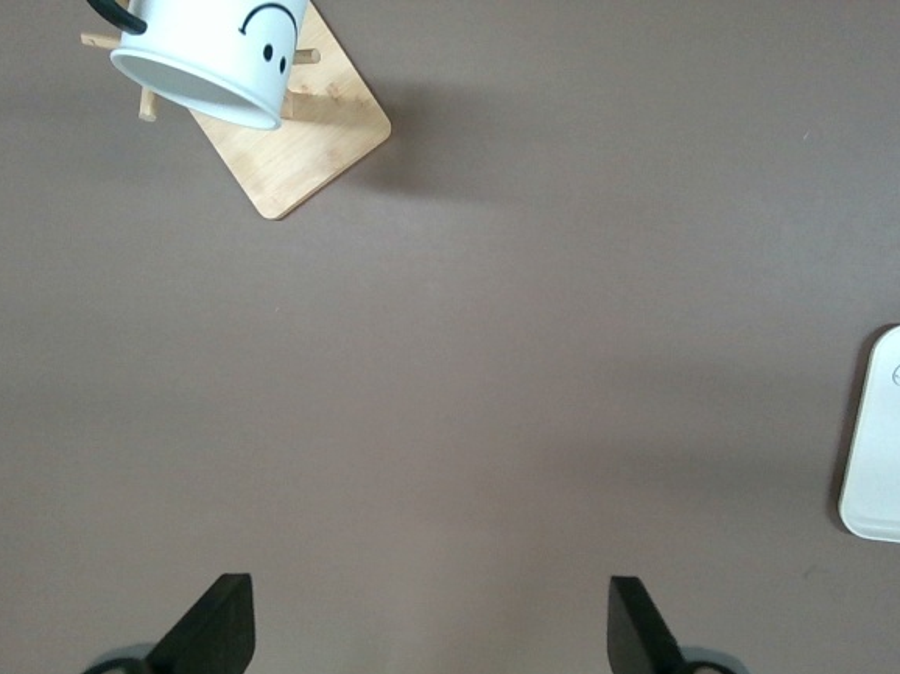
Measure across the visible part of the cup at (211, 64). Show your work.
Real size ≈ 9.5 cm
Endpoints: (114, 64), (291, 64)
Apparent size = 291 - 114 = 177 px
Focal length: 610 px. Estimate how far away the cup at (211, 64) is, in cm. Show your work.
Distance = focal length × real size / apparent size = 610 × 9.5 / 177 = 32.7 cm
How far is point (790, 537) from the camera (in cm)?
62.9
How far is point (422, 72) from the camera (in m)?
0.585
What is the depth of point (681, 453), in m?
0.624
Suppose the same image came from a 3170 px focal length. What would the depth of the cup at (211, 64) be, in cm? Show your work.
Distance = focal length × real size / apparent size = 3170 × 9.5 / 177 = 170.1 cm
